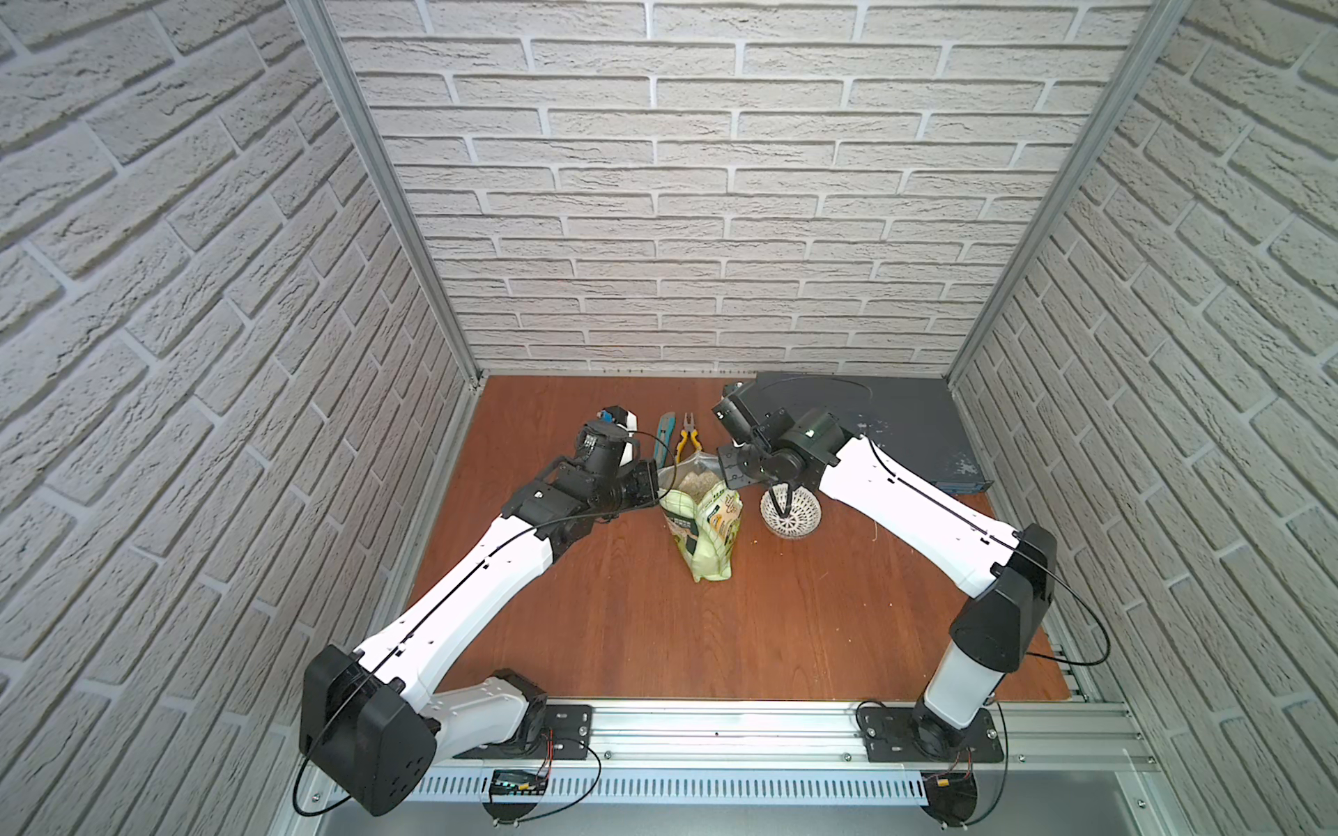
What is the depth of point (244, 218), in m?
0.61
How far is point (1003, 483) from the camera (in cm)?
108.3
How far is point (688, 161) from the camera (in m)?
0.88
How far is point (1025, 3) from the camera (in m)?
0.71
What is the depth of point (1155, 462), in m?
0.73
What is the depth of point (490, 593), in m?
0.47
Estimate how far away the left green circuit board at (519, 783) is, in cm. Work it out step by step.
Edges: (490, 783), (548, 783)
True size ~ 8.8 cm
Apparent size = 548 - 490 = 58 px
Focal length ~ 500 px
Distance from the camera = focal length * true size / apparent size = 500 * 8.8 / 58 = 75.9 cm
